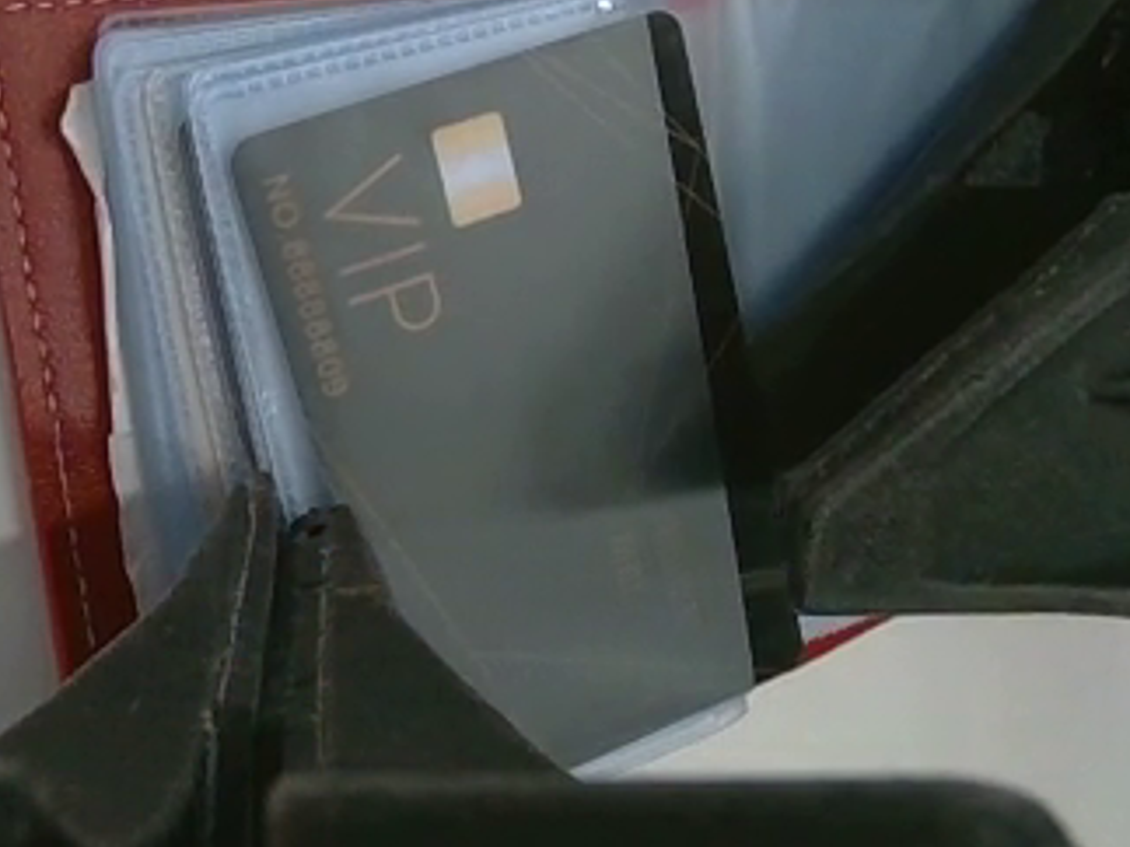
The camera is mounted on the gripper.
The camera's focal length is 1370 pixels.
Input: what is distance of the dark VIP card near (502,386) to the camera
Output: 0.154 m
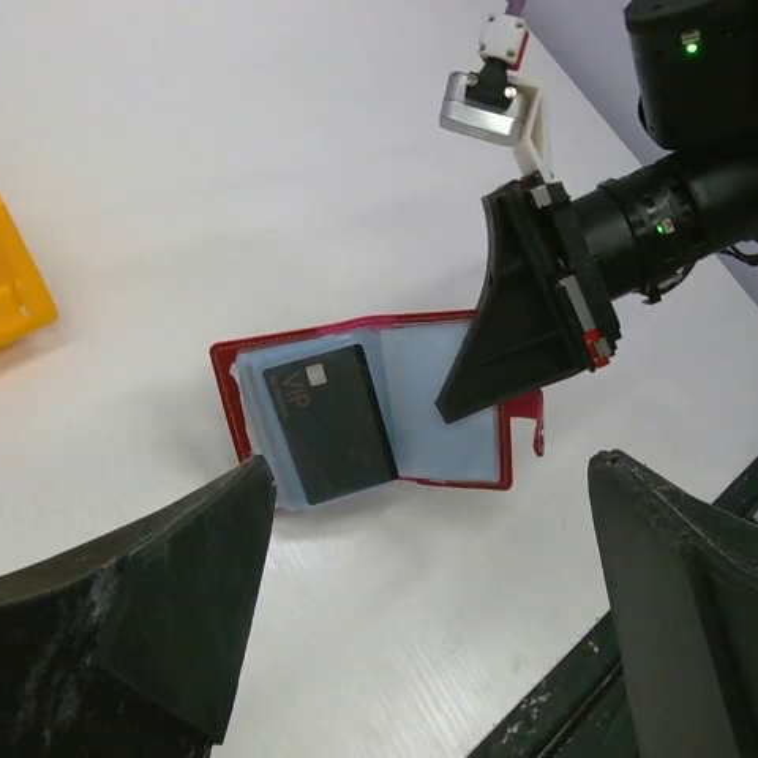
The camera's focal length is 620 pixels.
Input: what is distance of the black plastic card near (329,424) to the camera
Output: 0.335 m
